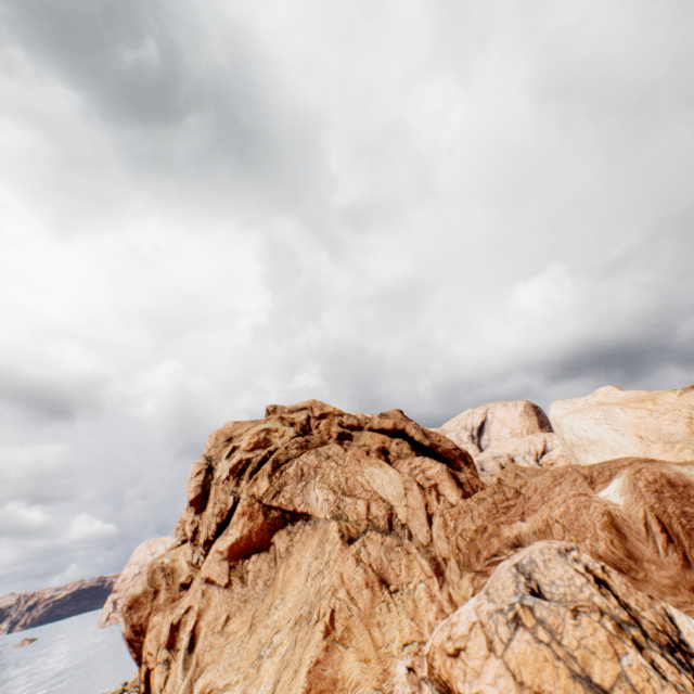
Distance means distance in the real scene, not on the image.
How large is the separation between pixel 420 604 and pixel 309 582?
696 cm

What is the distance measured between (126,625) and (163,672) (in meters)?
18.5

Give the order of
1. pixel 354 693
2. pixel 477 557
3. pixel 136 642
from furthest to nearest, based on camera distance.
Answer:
pixel 136 642, pixel 477 557, pixel 354 693

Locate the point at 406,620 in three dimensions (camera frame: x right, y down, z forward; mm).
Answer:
(3467, 16065, 20359)

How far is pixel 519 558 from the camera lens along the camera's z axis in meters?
18.6

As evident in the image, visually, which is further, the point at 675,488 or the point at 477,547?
the point at 477,547

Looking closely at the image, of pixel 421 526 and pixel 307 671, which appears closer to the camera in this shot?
pixel 307 671

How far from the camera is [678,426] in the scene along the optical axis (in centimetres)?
2589

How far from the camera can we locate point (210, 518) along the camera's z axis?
2770cm

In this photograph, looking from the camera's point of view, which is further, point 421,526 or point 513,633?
point 421,526

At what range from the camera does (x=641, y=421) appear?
28125mm

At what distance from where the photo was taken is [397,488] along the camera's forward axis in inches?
1132

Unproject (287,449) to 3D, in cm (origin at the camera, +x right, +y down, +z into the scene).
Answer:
(-529, 917, 3105)

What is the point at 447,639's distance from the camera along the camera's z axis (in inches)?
660

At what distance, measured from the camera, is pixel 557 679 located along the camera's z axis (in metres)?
14.2

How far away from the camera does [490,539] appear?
23.0m

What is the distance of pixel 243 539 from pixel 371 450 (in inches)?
558

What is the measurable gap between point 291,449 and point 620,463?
24153mm

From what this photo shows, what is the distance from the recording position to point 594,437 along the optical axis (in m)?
29.6

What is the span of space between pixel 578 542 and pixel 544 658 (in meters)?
6.35

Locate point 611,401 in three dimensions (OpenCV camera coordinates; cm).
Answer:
(2513, 521, 3303)

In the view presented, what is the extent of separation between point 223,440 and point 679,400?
38.6 meters

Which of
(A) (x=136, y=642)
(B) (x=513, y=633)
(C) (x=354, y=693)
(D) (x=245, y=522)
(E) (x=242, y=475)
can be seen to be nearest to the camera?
(B) (x=513, y=633)
